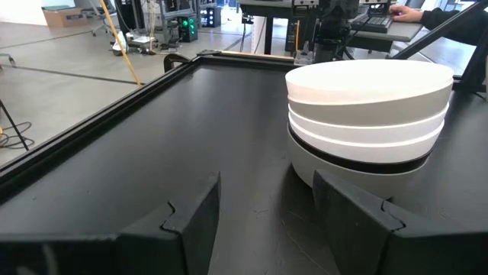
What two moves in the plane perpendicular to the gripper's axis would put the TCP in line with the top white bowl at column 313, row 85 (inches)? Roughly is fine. right: 2, then up: 1
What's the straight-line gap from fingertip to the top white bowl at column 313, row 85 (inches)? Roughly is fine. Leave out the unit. 5
